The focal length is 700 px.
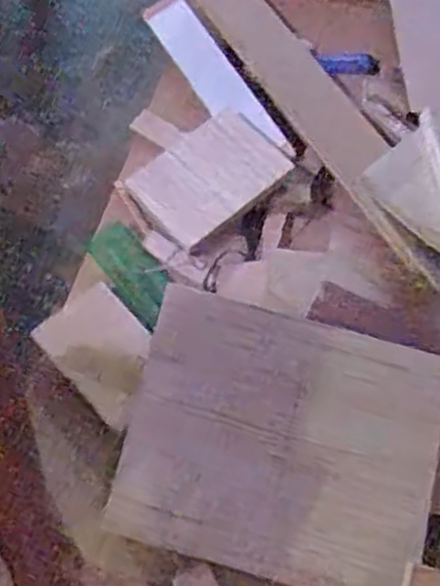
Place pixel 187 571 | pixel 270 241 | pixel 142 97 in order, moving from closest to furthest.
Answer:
pixel 187 571 → pixel 270 241 → pixel 142 97

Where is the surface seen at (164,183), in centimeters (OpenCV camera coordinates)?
(-5.6, -11.1, 70.5)

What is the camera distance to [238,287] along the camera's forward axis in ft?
2.185

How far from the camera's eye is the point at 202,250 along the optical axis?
676 mm

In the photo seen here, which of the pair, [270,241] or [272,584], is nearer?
[272,584]

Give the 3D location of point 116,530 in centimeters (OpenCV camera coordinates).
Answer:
(-8.2, 18.5, 56.0)

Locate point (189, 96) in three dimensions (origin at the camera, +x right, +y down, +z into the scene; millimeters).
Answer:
(-33, -217, 758)

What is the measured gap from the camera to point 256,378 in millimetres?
596

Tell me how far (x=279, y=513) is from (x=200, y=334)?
0.153m

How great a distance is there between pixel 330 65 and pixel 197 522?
52.8 centimetres

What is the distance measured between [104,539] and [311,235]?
1.099 ft

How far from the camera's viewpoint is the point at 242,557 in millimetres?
563

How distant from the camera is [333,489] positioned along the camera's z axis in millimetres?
584

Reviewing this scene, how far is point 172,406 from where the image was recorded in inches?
23.36

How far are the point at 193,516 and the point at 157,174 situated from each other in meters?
0.332

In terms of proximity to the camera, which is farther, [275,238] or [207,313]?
[275,238]

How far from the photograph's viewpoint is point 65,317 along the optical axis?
2.064 feet

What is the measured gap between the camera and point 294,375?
0.598 meters

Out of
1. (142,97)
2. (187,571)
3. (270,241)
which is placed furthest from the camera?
(142,97)

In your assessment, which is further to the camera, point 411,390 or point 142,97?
point 142,97

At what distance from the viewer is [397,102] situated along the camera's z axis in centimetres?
76.6

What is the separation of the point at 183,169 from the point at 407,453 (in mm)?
336

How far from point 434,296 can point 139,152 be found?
0.320 metres
